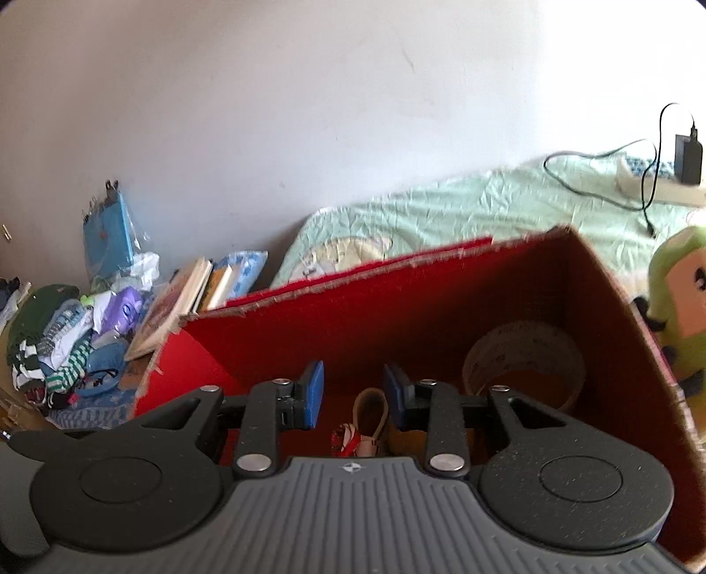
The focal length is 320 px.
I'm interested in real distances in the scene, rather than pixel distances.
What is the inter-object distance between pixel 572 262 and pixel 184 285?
54.6 cm

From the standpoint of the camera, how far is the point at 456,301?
8.20 inches

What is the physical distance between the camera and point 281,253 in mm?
718

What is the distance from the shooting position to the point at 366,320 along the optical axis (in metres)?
0.224

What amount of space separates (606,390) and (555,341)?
0.061m

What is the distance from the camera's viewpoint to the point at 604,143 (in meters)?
0.438

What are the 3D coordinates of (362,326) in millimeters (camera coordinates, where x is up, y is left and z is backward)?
(-28, -7, -229)

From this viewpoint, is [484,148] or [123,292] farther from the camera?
[123,292]

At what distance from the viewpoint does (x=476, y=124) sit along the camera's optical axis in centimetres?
48.3

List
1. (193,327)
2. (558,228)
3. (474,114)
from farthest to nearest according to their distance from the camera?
(474,114) > (193,327) > (558,228)

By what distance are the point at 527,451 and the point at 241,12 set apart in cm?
64.2

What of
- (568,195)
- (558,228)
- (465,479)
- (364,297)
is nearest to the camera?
(465,479)

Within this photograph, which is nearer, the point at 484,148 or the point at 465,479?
the point at 465,479

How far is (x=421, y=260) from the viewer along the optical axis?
0.192m

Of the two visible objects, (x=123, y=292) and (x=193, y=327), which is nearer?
(x=193, y=327)

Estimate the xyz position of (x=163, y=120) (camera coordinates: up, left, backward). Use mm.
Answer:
(339, 388, -537)

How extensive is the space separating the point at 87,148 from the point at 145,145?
0.729ft

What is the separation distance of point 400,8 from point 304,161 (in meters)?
0.327

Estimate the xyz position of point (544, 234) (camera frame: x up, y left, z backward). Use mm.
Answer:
(30, -114, -172)

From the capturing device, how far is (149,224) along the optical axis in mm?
710

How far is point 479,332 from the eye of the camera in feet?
0.740

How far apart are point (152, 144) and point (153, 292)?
0.347 meters

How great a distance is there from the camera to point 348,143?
543 mm
